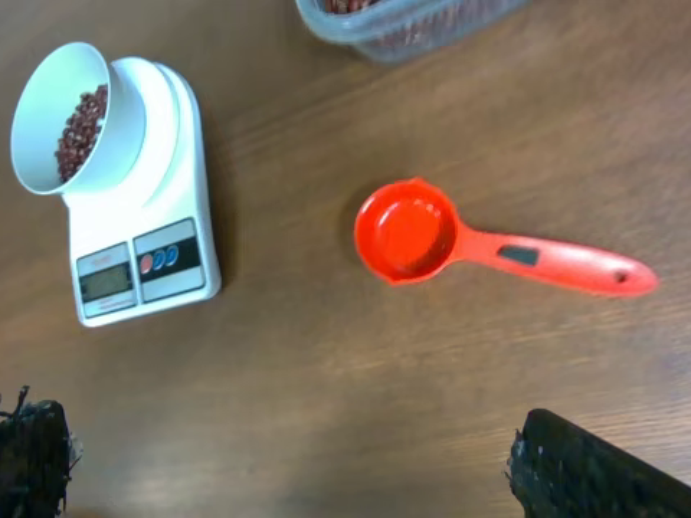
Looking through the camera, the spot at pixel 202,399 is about 348mm away.
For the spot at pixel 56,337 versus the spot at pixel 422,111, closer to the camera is the spot at pixel 422,111.
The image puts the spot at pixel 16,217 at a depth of 484mm.
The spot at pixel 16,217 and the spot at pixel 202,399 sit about 328mm from each other.
